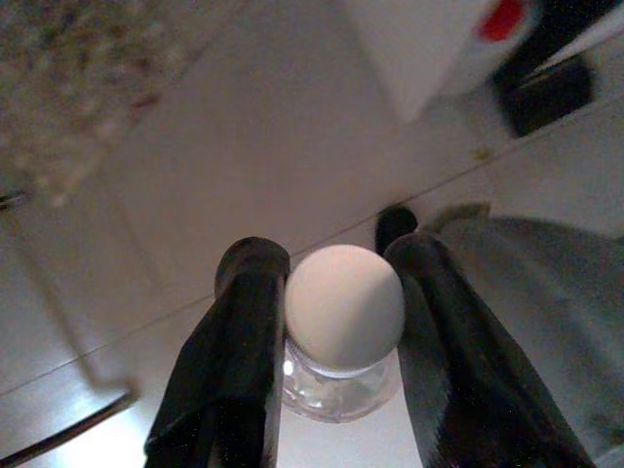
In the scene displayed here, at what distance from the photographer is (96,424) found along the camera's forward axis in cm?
68.9

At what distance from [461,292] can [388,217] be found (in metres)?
0.591

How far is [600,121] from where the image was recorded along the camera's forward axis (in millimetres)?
611

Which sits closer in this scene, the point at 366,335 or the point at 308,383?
the point at 366,335

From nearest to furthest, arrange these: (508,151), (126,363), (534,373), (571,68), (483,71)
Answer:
(534,373)
(483,71)
(571,68)
(508,151)
(126,363)

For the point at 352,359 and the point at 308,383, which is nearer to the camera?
the point at 352,359

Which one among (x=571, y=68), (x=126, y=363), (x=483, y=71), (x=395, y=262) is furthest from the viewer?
(x=126, y=363)

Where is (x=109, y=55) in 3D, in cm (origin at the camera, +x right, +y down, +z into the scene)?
(-34.8, -30.6, 67.4)

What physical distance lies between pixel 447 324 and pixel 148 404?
0.797 m

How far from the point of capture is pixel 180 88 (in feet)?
2.184

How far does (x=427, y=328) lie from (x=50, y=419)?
92.6 cm

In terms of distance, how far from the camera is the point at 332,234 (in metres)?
0.671

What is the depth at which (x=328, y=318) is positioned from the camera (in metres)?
0.078

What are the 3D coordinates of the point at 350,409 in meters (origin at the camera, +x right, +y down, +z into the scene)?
(0.009, 0.045, 0.104)

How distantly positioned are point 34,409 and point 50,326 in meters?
0.171

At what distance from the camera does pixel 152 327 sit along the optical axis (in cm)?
71.7

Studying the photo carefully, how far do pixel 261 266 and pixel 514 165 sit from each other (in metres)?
0.652

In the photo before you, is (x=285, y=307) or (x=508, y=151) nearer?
(x=285, y=307)

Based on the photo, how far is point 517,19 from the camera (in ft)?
1.233

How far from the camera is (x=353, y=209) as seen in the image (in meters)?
0.662

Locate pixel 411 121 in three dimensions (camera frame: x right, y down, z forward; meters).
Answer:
(0.147, -0.175, 0.612)

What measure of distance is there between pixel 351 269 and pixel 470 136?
2.037 feet

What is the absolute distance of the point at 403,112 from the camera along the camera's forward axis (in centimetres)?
61.1
